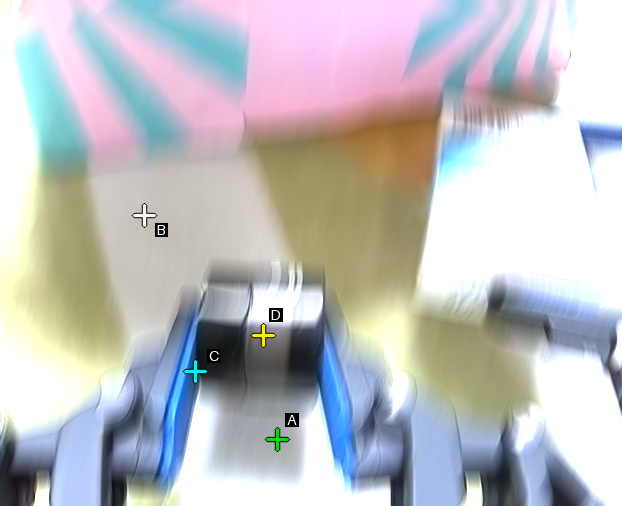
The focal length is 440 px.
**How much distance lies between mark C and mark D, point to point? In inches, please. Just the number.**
0.8

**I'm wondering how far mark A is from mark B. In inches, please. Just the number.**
3.7

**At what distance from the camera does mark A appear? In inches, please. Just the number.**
5.3

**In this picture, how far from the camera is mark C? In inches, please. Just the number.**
4.2

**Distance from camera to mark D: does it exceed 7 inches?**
no

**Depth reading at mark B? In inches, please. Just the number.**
6.1

